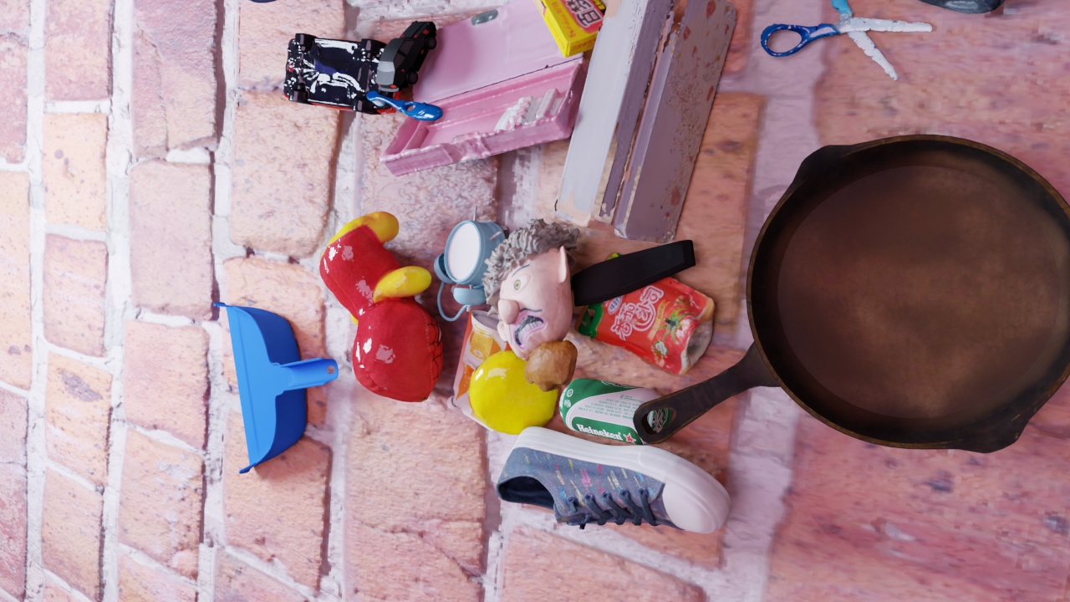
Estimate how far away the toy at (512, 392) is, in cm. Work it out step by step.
Endpoints: (477, 367), (542, 426)
True size ≈ 9.0 cm
Apparent size = √((542 - 477)² + (426 - 367)²) = 88 px
Focal length ≈ 770 px
Depth = focal length × true size / apparent size = 770 × 9.0 / 88 = 78.8 cm
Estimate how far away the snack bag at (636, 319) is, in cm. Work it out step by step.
Endpoints: (587, 306), (701, 357)
True size ≈ 11.7 cm
Apparent size = √((701 - 587)² + (357 - 306)²) = 125 px
Depth = focal length × true size / apparent size = 770 × 11.7 / 125 = 72.1 cm
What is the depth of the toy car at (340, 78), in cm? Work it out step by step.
Endpoints: (285, 68), (375, 77)
True size ≈ 10.8 cm
Apparent size = √((375 - 285)² + (77 - 68)²) = 90 px
Depth = focal length × true size / apparent size = 770 × 10.8 / 90 = 92.4 cm
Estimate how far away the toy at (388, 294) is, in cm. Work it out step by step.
Endpoints: (356, 217), (420, 401)
True size ≈ 21.9 cm
Apparent size = √((420 - 356)² + (401 - 217)²) = 195 px
Depth = focal length × true size / apparent size = 770 × 21.9 / 195 = 86.5 cm
